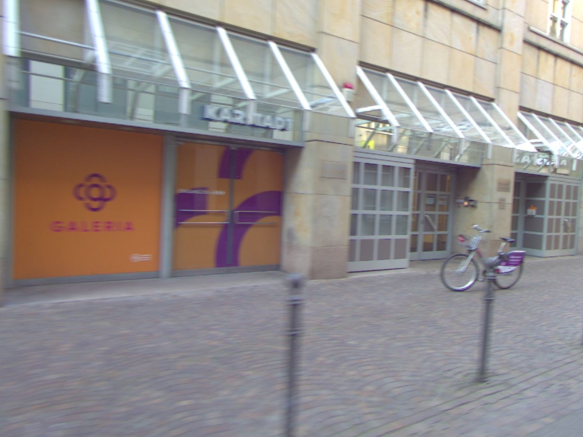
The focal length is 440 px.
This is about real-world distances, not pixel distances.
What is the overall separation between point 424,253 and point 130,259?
7.01 m

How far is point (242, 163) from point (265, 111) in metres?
1.14

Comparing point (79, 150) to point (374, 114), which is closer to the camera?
point (79, 150)

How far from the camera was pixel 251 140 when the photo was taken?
26.5ft

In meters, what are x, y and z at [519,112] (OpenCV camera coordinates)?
(6.05, -2.72, 11.35)

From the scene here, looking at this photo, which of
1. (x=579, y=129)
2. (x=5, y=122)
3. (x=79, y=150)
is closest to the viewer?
(x=5, y=122)

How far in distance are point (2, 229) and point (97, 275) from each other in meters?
1.36

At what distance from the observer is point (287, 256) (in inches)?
325

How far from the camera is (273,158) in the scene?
8.48 meters

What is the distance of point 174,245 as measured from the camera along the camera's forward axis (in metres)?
7.60

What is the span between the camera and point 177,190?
7.54 metres

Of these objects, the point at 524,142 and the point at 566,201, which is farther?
the point at 566,201

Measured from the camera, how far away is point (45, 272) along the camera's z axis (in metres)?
6.64

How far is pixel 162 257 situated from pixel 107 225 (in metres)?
0.96

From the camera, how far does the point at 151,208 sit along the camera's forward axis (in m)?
7.33

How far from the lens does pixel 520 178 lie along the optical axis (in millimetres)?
13002

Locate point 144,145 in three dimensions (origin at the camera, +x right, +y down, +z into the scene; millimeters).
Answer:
(-2335, -1122, 7181)

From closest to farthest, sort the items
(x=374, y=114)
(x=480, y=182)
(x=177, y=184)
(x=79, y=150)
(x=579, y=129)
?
1. (x=79, y=150)
2. (x=177, y=184)
3. (x=374, y=114)
4. (x=480, y=182)
5. (x=579, y=129)

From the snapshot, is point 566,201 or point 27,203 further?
point 566,201

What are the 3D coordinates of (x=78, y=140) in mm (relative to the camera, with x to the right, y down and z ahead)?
(-3133, -1106, 6718)

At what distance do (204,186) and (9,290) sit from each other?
3.14 metres

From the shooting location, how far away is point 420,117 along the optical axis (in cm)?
774

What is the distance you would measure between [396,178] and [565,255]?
6.43 meters
